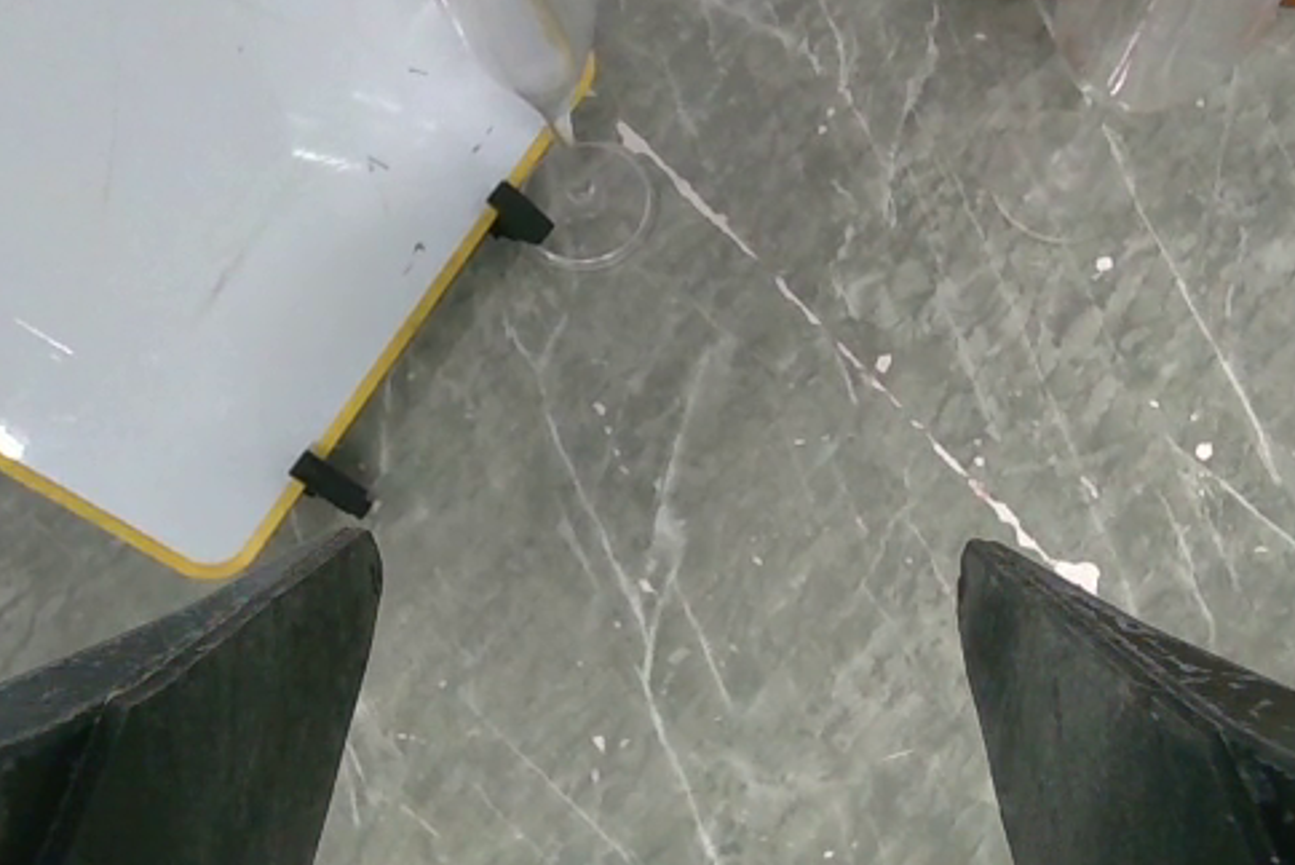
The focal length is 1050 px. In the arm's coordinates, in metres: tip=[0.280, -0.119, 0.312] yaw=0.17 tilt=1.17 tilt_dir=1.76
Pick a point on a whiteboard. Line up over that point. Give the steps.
Whiteboard: at (161, 194)
Spot straight below the gripper: (731, 688)
Offset right in the picture ~ -0.223 m
Offset up in the picture ~ 0.186 m
Picture right, in the arm's axes = (cos(yaw), sin(yaw)) = (cos(0.17), sin(0.17)) = (0.986, 0.169)
Picture up, in the arm's axes = (-sin(yaw), cos(yaw)) = (-0.169, 0.986)
Move = offset right * picture right + offset up * picture up = -0.223 * (0.986, 0.169) + 0.186 * (-0.169, 0.986) = (-0.251, 0.146) m
Goal = tip + move = (0.280, -0.119) + (-0.251, 0.146) = (0.029, 0.027) m
Distance to move = sqrt((-0.251)**2 + 0.146**2) = 0.290 m
Lined up already (within 0.02 m)? 0.290 >= 0.02, so no
